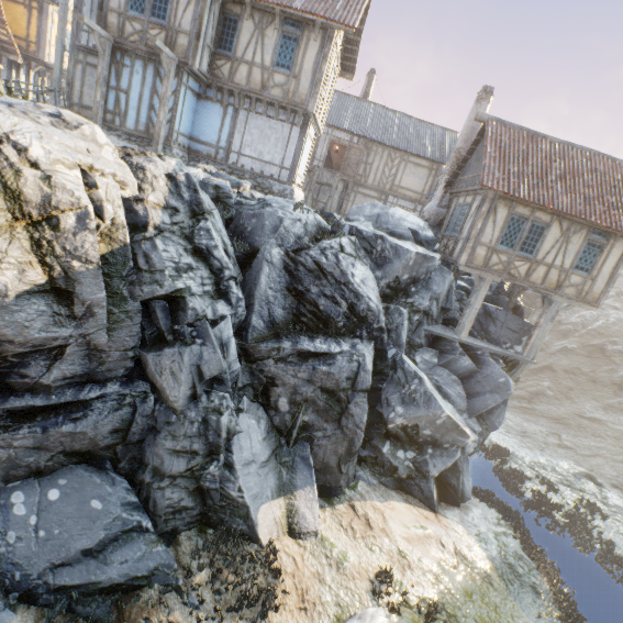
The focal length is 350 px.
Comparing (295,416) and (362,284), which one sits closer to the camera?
(295,416)

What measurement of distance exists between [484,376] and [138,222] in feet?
48.3

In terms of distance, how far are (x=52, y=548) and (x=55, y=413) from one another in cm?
240

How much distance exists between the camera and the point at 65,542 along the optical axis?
21.2 feet

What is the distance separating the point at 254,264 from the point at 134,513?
6.21 meters

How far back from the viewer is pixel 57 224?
18.7 feet

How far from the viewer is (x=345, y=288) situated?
11.0 metres

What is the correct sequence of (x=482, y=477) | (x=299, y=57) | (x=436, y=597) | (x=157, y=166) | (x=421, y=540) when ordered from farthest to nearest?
(x=482, y=477), (x=299, y=57), (x=421, y=540), (x=436, y=597), (x=157, y=166)

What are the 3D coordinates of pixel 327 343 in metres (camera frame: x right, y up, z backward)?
(0.50, -0.94, -10.39)

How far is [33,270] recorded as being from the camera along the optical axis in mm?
5727

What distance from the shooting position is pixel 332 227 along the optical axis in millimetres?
11889

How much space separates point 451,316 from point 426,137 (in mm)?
15097

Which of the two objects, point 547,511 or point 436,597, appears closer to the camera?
point 436,597

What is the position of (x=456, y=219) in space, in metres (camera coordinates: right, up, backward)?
(6.60, 4.20, -15.93)

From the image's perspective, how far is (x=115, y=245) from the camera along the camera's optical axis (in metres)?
6.56

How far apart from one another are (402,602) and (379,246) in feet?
33.6

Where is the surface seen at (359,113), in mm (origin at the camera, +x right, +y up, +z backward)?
(3461, 14084, -25022)

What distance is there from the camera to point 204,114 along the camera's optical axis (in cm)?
1545

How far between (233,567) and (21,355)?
6004mm

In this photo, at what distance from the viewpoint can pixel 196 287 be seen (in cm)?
766

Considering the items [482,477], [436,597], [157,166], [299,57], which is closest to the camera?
[157,166]

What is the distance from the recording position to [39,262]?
578cm

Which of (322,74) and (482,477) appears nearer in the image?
(322,74)
